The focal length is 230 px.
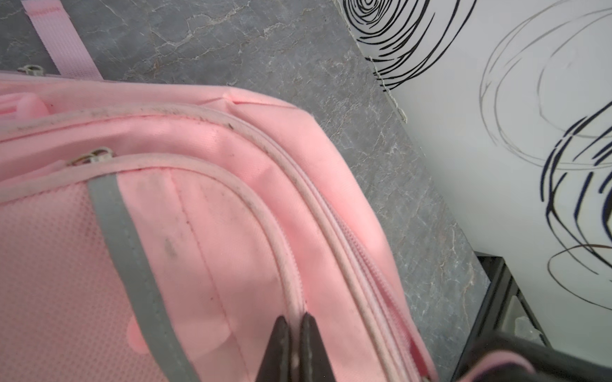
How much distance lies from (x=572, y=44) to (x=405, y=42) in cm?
19.7

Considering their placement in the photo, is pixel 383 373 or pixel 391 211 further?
pixel 391 211

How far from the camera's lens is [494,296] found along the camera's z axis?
0.434 m

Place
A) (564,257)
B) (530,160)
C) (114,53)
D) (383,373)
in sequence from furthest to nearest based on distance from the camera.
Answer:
(564,257) > (530,160) > (114,53) > (383,373)

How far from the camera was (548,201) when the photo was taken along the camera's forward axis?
0.376m

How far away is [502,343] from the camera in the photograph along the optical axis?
0.082 m

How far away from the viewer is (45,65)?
18.7 cm

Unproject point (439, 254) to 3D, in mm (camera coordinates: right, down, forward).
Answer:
(216, 96, 387)

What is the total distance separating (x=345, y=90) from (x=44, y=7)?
0.330 m

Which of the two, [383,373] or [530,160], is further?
[530,160]

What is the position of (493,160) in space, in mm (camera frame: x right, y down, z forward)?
(307, -46, 398)

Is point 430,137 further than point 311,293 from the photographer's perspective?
Yes

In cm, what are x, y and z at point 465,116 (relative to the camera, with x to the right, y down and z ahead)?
(25.9, -11.5, 39.5)

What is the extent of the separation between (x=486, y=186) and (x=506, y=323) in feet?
0.767

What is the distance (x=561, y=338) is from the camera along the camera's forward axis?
1.547 ft

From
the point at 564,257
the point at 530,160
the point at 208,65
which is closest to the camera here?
the point at 208,65

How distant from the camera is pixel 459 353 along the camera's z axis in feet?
1.189

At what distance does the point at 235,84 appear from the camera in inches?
10.59

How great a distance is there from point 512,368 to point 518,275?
529 mm

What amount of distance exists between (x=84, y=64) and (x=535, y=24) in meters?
0.495

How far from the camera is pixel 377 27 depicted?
1.379ft

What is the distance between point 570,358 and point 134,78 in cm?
32.5

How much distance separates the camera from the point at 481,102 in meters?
0.371
